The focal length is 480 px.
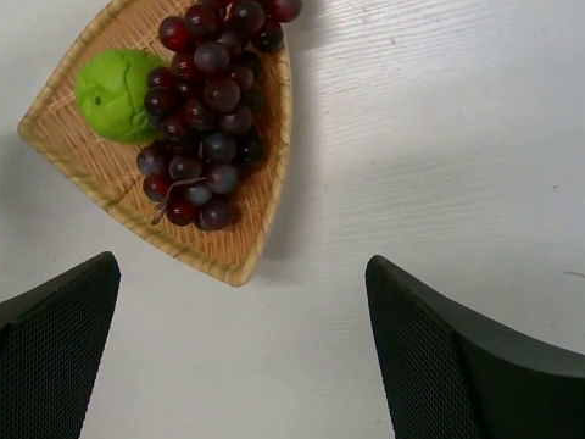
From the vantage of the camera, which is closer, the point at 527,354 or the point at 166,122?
the point at 527,354

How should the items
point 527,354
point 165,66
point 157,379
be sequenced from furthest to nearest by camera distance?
point 157,379, point 165,66, point 527,354

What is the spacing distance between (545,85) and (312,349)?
0.240m

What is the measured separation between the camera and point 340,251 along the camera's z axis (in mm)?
351

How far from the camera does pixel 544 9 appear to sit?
289 millimetres

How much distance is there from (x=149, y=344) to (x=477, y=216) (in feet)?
0.941

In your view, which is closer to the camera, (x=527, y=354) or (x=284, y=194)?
(x=527, y=354)

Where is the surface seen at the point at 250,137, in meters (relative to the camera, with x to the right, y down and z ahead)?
(-0.027, -0.053, 0.306)

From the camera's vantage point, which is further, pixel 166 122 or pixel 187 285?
pixel 187 285

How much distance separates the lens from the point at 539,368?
6.7 centimetres

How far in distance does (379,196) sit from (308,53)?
0.364ft

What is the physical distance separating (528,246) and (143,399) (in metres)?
0.342

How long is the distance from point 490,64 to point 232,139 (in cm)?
16.7

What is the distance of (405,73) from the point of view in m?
0.316

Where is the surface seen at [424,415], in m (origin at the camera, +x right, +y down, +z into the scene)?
(0.027, 0.041, 0.101)

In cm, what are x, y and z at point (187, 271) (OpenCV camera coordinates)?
(-8.7, 4.3, 38.9)

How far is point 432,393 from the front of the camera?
0.096 meters

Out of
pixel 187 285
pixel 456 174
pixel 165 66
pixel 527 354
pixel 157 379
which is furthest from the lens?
pixel 157 379

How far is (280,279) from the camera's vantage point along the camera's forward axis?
1.208 feet

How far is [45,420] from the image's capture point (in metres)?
0.097

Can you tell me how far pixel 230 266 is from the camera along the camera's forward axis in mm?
312

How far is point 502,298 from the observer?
12.86 inches

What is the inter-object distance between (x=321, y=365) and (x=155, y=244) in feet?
0.515
